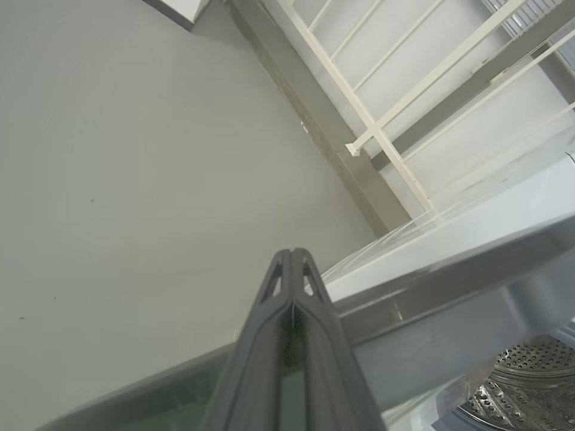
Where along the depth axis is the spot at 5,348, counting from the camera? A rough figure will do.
45 centimeters.

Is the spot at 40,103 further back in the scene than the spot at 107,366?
Yep.

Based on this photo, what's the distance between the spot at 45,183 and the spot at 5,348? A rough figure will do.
33 centimeters.

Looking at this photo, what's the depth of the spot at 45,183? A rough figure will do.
60 centimeters.

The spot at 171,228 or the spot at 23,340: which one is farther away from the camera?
The spot at 171,228.

